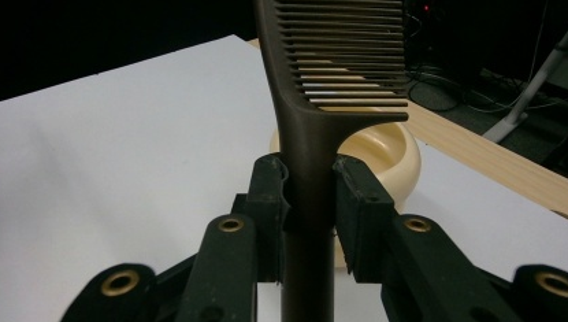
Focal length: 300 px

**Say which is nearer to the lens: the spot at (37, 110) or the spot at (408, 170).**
The spot at (408, 170)

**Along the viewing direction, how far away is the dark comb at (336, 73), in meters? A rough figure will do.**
About 0.10 meters

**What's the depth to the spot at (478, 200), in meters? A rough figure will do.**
About 0.28 meters

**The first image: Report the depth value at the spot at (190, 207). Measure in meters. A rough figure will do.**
About 0.27 meters

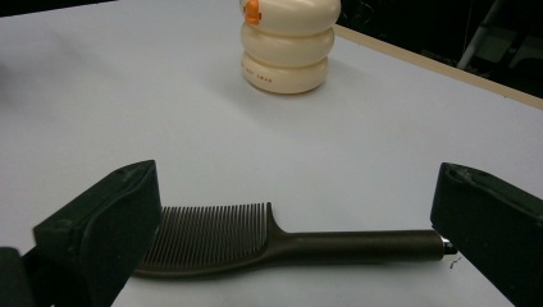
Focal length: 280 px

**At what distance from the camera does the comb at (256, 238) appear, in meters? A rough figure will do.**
About 0.17 meters

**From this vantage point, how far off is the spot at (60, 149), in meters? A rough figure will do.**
About 0.23 meters

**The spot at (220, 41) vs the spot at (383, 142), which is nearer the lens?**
The spot at (383, 142)

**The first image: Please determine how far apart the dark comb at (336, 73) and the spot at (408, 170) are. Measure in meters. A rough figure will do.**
About 0.11 meters

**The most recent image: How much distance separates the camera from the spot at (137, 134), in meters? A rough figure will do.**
About 0.25 meters

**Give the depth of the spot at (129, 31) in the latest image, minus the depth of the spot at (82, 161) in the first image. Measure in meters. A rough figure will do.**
0.10 meters

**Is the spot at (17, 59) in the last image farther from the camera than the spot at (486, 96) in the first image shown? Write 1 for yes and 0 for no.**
0

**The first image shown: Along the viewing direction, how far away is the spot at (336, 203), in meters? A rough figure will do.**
About 0.10 meters

